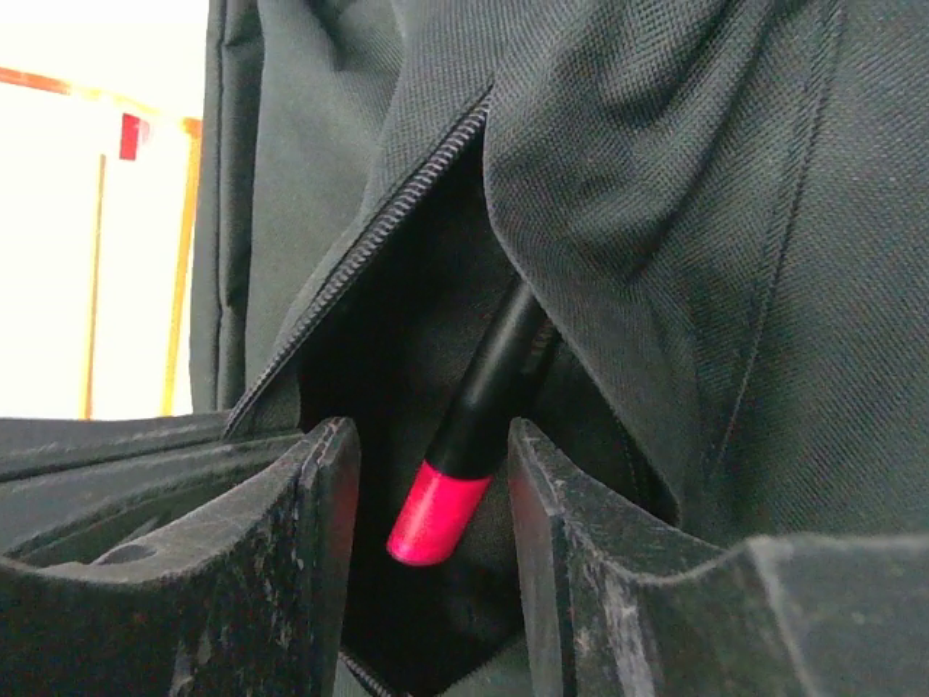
A grasp on the red cap at (x=443, y=500) requires a jaw opening of about 17 mm.
The distance from the bag at (x=755, y=177) to the red cap at (x=443, y=500) is 106 mm.
Of the bag and the red cap at (x=443, y=500), the lower depth value goes to the bag.
